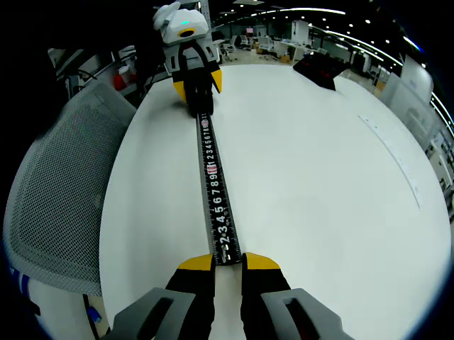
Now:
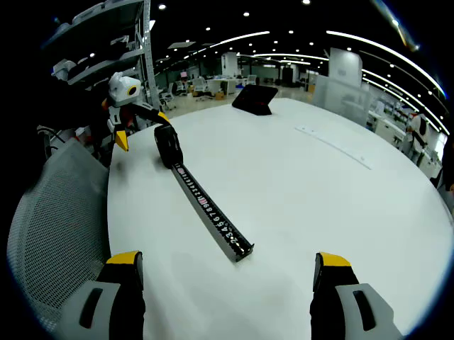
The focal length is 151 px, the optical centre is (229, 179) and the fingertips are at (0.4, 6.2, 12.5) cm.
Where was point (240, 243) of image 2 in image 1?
[231, 247]
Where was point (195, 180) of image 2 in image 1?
[215, 139]
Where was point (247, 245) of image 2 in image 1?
[237, 255]
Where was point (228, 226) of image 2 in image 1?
[226, 216]
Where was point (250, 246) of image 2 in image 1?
[240, 257]
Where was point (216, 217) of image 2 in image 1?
[218, 197]
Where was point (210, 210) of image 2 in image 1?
[215, 185]
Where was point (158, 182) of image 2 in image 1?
[179, 132]
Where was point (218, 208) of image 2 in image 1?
[225, 186]
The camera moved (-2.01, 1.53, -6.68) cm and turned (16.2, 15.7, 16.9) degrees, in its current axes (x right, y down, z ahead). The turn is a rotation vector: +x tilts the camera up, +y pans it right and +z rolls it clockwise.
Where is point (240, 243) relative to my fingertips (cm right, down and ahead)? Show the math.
Same point in image 1: (231, 247)
Lens distortion: small
Corrected for the turn = (231, 247) rotated by (-16.2, -15.7, -16.9) degrees = (217, 311)
Parallax in y = 311 - 243 = 68 px
Pixels from centre = 311 - 179 = 132 px
Depth = (focal length · move down - pixels from centre · move ahead) / parallax = (151 · 1.53 - 132 · (-6.68)) / 68 = (231.03 - (-881.76)) / 68 = 1112.79 / 68 = 16.4 cm
Right of the camera ≈ 1.4 cm
Down from the camera ≈ 7.4 cm
From the fingertips = (right, down, depth) - fingertips = (1.4, 7.4, 16.4) - (0.4, 6.2, 12.5) = (1.0, 1.2, 3.9) cm
Between the fingers? no
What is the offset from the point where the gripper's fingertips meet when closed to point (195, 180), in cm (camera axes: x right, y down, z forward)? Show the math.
Same point in image 1: (215, 139)
Lens distortion: small
Corrected for the turn = (215, 139) rotated by (-16.2, -15.7, -16.9) degrees = (167, 193)
Parallax in x = 167 - 195 = -28 px
Pixels from centre = 167 - 229 = -62 px
Depth = (focal length · move right - pixels from centre · move ahead) / parallax = (151 · (-2.01) - (-62) · (-6.68)) / (-28) = (-303.51 - 414.16) / (-28) = -717.67 / (-28) = 25.6 cm
Right of the camera = (x - centre x) · depth / focal length = (195 - 229) · 25.6 / 151 = -5.8 cm
Down from the camera = (y - centre y) · depth / focal length = (180 - 179) · 25.6 / 151 = 0.2 cm
From the fingertips = (right, down, depth) - fingertips = (-5.8, 0.2, 25.6) - (0.4, 6.2, 12.5) = (-6.2, -6.0, 13.1) cm
Between the fingers? no
